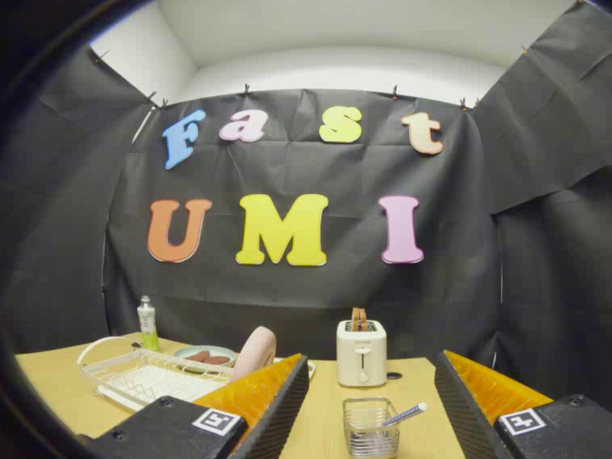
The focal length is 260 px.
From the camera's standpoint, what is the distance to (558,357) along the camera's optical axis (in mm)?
381

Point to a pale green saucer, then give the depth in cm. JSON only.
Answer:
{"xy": [221, 352], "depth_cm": 74.1}

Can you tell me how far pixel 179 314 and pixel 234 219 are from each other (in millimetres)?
504

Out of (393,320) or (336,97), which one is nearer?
(393,320)

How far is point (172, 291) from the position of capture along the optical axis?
0.96 meters

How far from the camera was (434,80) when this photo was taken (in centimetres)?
114.9

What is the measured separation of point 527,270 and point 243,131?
4.355 ft

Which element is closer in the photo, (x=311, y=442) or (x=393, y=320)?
(x=311, y=442)

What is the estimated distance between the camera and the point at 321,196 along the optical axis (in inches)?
39.41

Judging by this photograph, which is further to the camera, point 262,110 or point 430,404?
point 262,110

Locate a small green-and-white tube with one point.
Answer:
(147,323)

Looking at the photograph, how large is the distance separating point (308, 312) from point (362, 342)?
382mm

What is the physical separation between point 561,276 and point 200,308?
1.27 meters

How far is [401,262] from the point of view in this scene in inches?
35.72

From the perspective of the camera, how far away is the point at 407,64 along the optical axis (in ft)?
3.71

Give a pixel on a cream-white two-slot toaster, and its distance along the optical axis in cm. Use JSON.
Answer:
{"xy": [361, 352], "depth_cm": 51.5}

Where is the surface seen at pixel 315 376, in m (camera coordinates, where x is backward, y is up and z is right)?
(-0.582, -0.436, 0.000)

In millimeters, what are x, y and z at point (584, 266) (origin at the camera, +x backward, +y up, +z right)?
(-376, -88, 720)

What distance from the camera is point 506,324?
700 millimetres

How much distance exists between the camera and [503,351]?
66.9 centimetres
